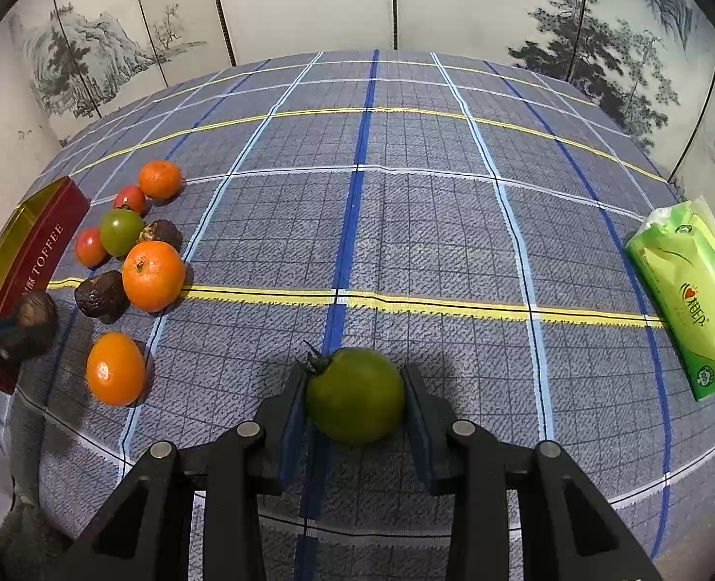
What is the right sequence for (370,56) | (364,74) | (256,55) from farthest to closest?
1. (256,55)
2. (370,56)
3. (364,74)

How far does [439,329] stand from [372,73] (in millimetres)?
379

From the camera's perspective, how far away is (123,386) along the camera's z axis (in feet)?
0.344

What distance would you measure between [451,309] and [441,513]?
9.6 centimetres

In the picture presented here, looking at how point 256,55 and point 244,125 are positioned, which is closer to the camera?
point 244,125

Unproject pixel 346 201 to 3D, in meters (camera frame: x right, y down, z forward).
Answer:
(-0.007, -0.058, 0.187)

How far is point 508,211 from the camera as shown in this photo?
178 millimetres

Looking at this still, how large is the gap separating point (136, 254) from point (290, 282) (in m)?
0.091

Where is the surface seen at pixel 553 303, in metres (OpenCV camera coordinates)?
(0.110, 0.007, 0.141)

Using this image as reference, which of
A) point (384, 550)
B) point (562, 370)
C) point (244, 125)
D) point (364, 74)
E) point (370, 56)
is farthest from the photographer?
point (370, 56)

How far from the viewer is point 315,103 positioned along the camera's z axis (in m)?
0.280

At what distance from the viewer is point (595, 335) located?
0.128m

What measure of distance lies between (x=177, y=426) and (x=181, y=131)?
33.9 centimetres

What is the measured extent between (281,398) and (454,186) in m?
0.175

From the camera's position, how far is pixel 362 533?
90mm

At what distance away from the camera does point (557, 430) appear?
10.6 centimetres

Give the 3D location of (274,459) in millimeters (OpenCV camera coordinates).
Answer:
(-21, 43, 65)

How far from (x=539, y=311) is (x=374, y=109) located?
0.243 m

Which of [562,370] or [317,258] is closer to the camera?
[562,370]

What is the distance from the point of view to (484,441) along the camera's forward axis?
6.7 centimetres

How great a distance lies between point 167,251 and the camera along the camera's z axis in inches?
5.42

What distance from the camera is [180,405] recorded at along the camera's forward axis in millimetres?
121

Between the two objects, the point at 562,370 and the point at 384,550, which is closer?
the point at 384,550
